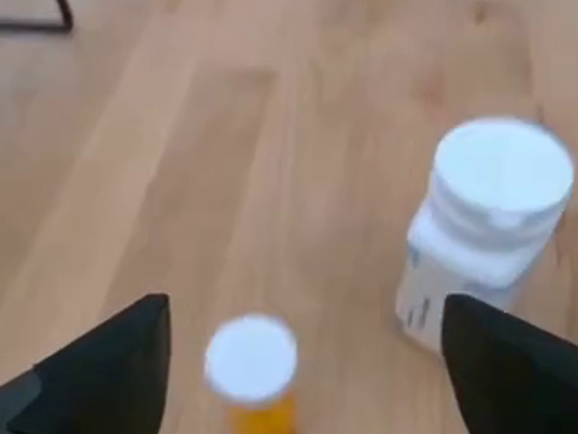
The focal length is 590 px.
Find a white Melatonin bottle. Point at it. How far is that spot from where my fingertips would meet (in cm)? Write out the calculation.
Where the fingertips would meet: pixel (302, 327), depth ~ 11.0 cm
White Melatonin bottle: pixel (483, 232), depth ~ 17.1 cm
Ahead = object depth - fingertip depth = 17.1 - 11.0 = 6.1 cm
Right of the fingertips ~ 5.9 cm
Down from the fingertips ~ -1.7 cm
Straight-line distance = sqrt(ahead**2 + right**2 + down**2) = sqrt(6.1**2 + 5.9**2 + (-1.7)**2) = 8.7 cm
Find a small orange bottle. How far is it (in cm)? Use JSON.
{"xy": [253, 382], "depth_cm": 16.6}
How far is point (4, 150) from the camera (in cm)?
32.2
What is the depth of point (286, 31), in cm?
36.5
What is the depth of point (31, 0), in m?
0.421
